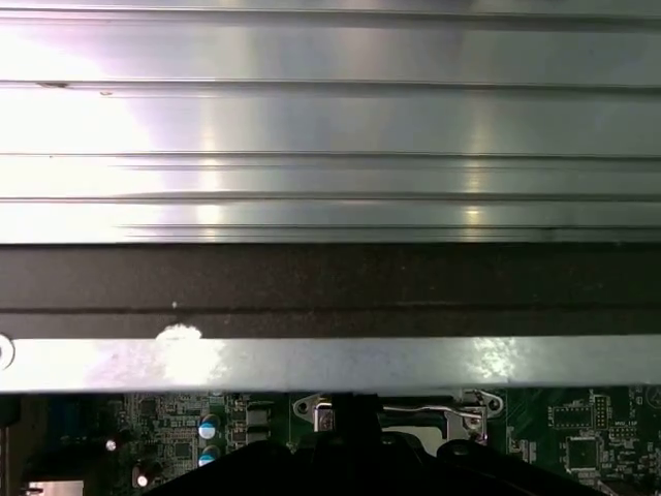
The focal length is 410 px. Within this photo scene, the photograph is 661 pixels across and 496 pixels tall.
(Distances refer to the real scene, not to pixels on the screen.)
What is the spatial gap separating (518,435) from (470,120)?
16.8 centimetres

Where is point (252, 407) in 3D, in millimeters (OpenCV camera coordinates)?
(-37, 74, 195)

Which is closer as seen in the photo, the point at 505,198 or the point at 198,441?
the point at 198,441

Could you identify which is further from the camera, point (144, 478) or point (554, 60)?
point (554, 60)

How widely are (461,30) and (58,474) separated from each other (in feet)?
0.949

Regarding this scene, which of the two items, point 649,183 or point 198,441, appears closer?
point 198,441

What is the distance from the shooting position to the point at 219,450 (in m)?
0.194

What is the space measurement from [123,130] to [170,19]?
0.065 metres

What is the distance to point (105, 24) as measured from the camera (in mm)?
217

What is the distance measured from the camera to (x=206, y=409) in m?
0.197

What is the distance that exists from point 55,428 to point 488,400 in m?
0.203

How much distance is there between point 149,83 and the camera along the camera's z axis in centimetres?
22.1

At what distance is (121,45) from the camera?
0.218 meters

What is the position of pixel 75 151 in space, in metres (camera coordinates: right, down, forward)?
(-0.140, -0.056, 0.223)

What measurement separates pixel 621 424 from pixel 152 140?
0.941 ft

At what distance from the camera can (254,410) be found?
0.629ft

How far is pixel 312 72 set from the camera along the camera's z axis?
0.223 meters

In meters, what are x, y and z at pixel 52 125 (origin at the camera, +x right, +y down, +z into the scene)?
(-0.152, -0.070, 0.221)

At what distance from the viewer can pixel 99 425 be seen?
7.68 inches

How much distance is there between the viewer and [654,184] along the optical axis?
0.742ft

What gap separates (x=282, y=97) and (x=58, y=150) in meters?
0.127
